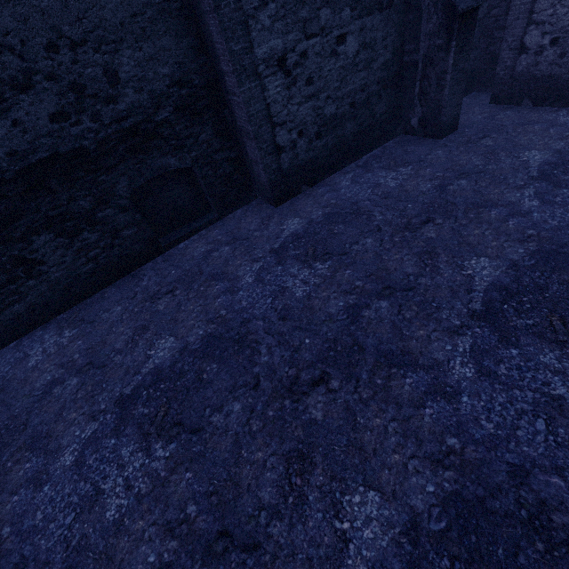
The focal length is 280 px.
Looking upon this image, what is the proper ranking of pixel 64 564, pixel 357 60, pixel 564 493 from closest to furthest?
pixel 564 493 < pixel 64 564 < pixel 357 60

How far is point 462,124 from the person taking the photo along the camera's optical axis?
275 inches

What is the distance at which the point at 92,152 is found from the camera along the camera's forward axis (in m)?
4.71

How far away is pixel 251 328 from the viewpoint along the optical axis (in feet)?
13.6

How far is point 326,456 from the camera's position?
2789 mm

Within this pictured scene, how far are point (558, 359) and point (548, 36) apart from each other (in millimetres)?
7207

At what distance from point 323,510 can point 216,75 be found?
6.64m

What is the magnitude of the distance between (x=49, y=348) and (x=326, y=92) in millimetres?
7108

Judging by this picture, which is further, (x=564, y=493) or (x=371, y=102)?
(x=371, y=102)

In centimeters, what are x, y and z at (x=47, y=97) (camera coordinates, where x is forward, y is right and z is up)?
(412, -343, 271)

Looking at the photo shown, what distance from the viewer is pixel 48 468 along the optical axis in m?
3.43

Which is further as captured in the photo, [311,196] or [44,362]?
[311,196]

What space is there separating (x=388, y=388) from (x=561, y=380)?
158 centimetres

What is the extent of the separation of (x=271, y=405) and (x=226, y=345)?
116cm

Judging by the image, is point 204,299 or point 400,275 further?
point 204,299

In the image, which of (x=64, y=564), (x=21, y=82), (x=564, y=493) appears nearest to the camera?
(x=564, y=493)

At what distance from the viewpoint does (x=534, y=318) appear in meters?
3.22

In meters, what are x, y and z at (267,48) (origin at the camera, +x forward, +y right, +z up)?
(4.78, -0.29, 3.97)

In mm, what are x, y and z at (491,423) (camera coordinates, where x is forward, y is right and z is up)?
(2639, 1917, -1290)

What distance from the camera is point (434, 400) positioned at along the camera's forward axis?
2.89 metres

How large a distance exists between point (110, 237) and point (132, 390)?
3.11 metres

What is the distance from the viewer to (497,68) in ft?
22.6

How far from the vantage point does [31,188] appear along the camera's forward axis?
177 inches
